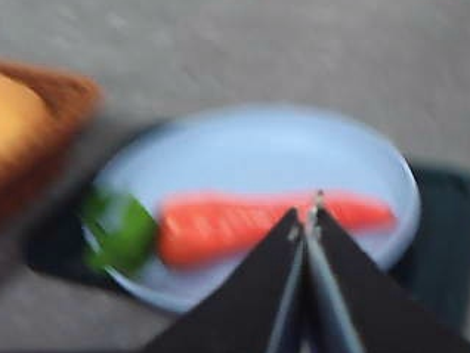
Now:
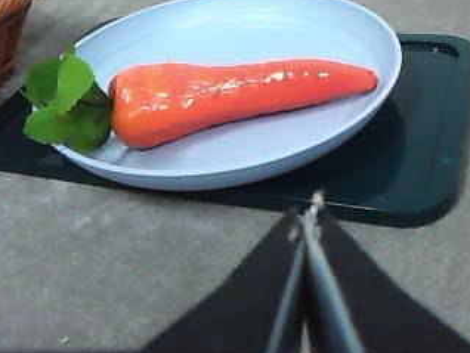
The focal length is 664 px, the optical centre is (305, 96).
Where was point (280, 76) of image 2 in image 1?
hidden
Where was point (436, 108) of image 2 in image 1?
[445, 246]
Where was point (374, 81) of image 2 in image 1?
[392, 218]
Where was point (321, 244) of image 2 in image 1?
on the gripper
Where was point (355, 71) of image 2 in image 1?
[374, 207]
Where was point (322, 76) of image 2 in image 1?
[346, 210]
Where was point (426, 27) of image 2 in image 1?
[439, 154]
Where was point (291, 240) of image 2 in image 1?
on the gripper
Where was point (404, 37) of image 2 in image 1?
[418, 166]
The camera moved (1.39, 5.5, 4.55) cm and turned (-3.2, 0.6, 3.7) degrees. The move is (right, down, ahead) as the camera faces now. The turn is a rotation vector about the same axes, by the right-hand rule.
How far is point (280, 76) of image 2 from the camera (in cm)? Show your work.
In image 1: hidden, so can't triangulate
Estimated depth ~ 34.7 cm
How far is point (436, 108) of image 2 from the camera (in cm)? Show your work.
In image 1: (445, 246)
Lens distortion: small
With the camera's turn undone = (445, 246) rotated by (3.2, -0.6, -3.7) degrees = (444, 198)
Disparity in y = 198 - 108 = 90 px
Pixels from centre = 198 - 96 = 102 px
Depth = (focal length * move down - pixels from centre * move ahead) / disparity = (664 * 5.5 - 102 * 4.55) / 90 = (3652 - 464.1) / 90 = 3187.9 / 90 = 35.4 cm
